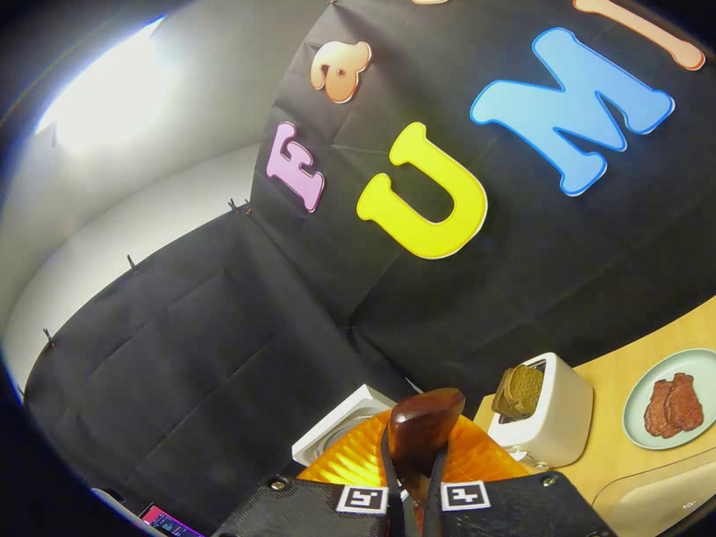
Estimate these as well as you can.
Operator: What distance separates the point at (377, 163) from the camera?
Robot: 0.641 m
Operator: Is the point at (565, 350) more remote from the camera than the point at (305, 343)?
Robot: No
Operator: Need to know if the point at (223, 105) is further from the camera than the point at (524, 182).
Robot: Yes
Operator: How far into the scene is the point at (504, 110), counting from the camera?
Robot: 0.391 m
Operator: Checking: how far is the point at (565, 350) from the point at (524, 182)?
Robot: 0.438 m
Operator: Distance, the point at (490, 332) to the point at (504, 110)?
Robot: 0.566 m
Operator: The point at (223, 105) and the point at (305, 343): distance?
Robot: 2.102 m
